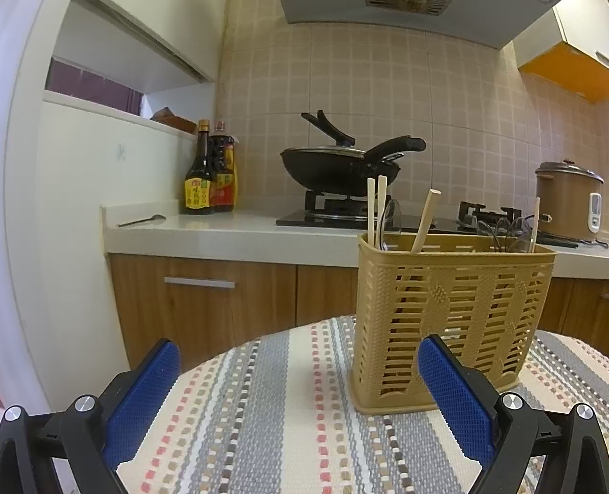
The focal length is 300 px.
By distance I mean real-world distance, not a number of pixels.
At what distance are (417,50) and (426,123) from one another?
1.016 feet

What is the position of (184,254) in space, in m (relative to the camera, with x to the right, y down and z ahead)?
(-0.210, 0.012, 0.495)

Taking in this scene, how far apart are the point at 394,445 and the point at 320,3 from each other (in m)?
1.192

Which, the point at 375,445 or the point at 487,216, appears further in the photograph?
the point at 487,216

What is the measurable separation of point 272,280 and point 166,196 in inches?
18.22

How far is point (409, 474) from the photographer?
154 millimetres

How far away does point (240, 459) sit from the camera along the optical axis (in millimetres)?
172

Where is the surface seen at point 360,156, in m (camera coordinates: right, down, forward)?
(0.118, -0.191, 0.605)

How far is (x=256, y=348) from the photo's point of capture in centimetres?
32.8

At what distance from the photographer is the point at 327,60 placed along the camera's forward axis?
37.35 inches

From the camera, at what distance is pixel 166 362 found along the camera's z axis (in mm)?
93

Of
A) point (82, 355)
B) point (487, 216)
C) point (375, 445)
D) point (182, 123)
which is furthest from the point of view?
point (182, 123)

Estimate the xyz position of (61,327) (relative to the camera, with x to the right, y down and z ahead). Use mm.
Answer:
(-427, 138, 380)

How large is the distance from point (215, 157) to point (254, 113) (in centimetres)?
28.3

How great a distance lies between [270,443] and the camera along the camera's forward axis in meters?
0.191

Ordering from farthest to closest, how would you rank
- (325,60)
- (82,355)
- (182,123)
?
(325,60), (182,123), (82,355)

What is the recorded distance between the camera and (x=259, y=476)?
15.9cm

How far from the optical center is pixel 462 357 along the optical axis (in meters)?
0.211

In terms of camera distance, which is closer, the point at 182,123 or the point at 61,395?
the point at 61,395

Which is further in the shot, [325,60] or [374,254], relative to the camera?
[325,60]

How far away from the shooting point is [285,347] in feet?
1.096

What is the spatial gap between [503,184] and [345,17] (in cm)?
88.4

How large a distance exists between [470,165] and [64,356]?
1.303m
